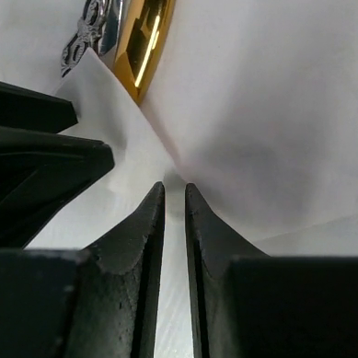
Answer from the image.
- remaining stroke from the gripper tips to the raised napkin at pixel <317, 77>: 1.7 cm
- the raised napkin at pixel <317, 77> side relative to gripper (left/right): right
